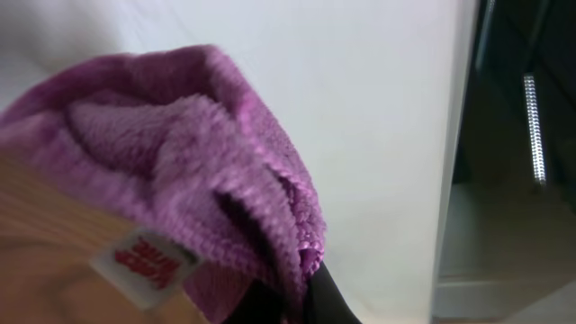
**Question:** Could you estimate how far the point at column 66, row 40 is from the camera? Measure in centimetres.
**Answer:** around 20.6 cm

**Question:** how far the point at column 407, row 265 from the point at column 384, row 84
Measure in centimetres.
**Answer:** around 56.4 cm

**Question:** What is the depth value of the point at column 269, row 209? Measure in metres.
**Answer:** around 0.076 m

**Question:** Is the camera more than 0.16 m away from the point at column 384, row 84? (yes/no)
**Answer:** yes

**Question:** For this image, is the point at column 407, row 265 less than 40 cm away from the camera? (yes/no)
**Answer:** no

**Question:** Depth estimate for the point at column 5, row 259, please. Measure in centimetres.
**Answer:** around 22.8 cm

